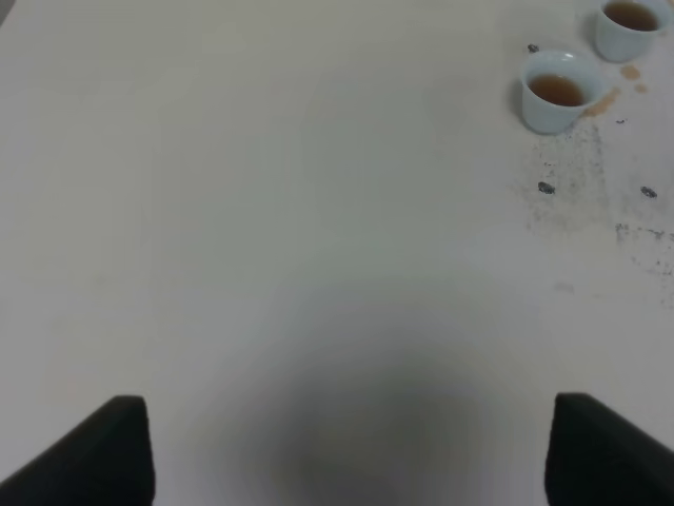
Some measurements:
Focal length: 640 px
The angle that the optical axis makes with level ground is 57 degrees.
